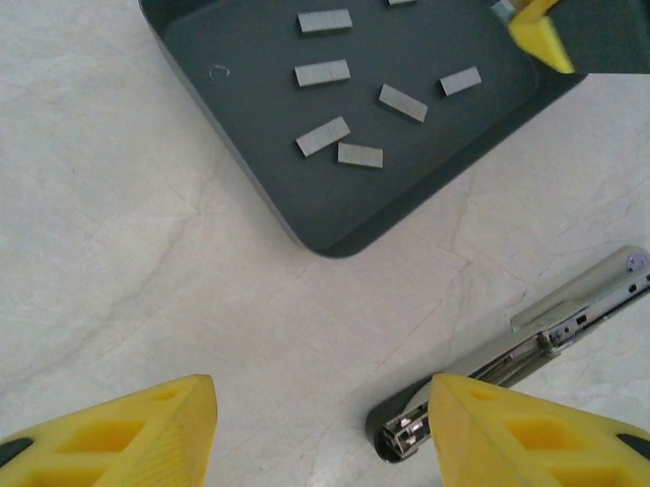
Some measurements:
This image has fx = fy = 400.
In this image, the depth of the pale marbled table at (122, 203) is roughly 224 millimeters.
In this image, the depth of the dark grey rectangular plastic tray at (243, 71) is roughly 248 millimeters.
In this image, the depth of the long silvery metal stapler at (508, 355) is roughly 266 millimeters.
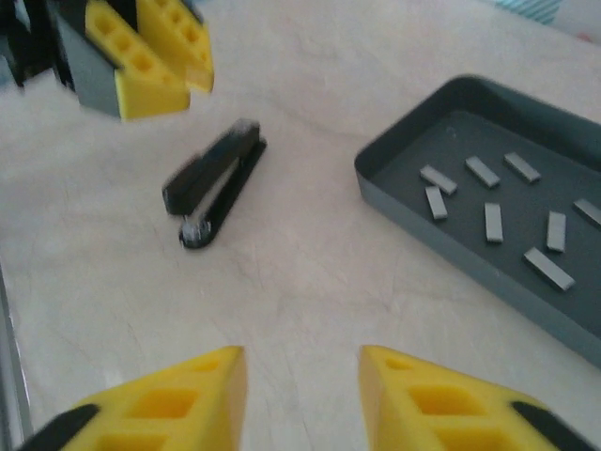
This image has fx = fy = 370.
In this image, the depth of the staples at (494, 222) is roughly 316 millimeters.
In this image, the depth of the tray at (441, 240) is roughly 294 millimeters.
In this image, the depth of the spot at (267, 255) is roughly 344 millimeters.
